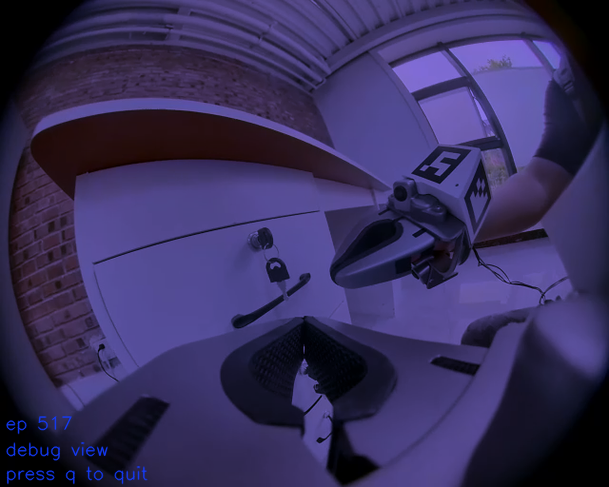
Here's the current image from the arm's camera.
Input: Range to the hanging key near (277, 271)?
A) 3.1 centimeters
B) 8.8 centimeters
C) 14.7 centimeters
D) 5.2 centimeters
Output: C)
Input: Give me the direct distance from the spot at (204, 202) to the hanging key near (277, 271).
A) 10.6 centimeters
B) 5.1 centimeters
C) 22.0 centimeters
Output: A)
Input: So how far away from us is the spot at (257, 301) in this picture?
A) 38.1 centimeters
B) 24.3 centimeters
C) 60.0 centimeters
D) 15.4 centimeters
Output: D)
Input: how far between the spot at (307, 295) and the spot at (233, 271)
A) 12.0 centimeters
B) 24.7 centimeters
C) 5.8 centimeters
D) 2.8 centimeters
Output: A)
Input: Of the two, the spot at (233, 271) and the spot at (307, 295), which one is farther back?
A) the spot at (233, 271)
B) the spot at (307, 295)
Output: B)
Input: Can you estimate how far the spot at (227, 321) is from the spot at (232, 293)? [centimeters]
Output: 3.0 centimeters.
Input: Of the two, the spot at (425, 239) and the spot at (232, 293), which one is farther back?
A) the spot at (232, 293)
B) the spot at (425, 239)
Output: A)
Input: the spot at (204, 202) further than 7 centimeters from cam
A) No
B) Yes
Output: B)
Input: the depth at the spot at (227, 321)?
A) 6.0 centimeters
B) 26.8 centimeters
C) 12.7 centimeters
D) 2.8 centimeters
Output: C)
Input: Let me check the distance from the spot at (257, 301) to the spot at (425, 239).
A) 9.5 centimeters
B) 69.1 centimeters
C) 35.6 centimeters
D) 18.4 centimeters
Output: D)
